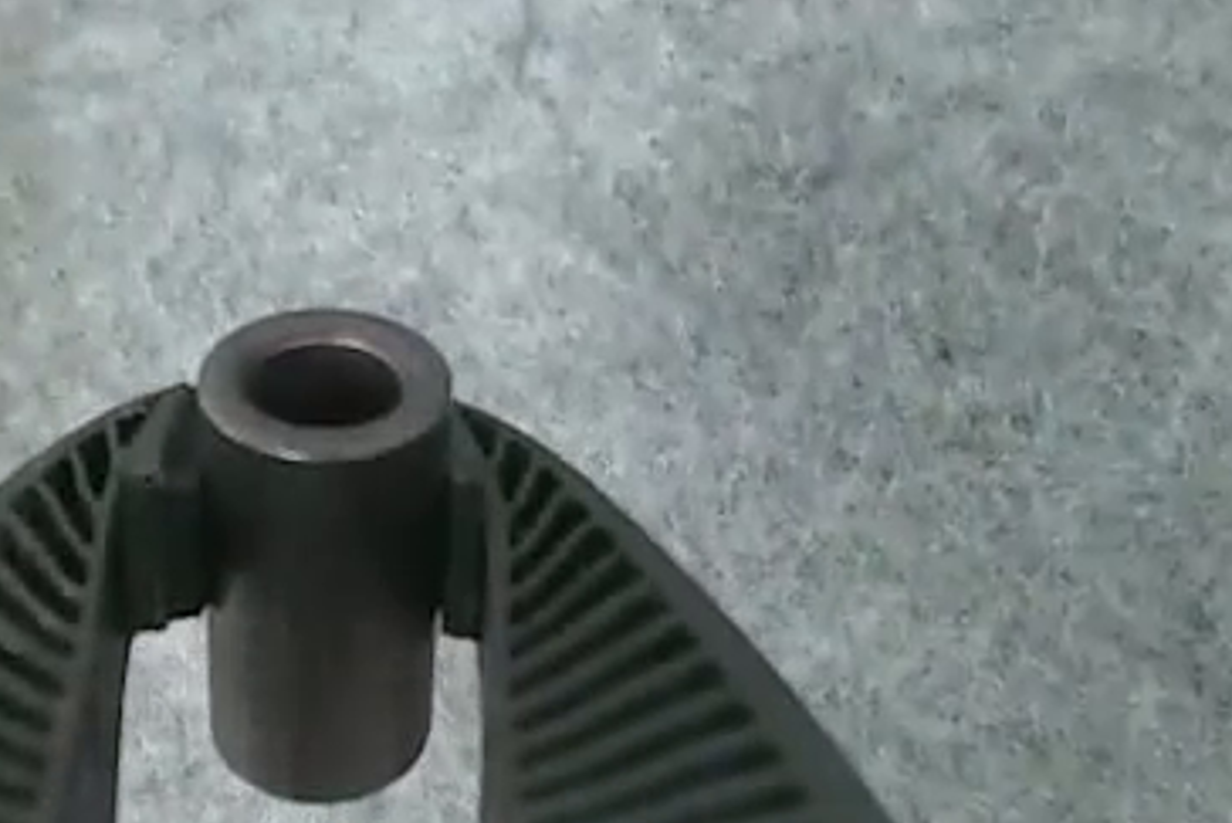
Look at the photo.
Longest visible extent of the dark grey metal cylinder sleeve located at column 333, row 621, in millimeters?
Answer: 42 mm
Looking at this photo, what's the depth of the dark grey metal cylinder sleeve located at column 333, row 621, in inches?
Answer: 4.7 in
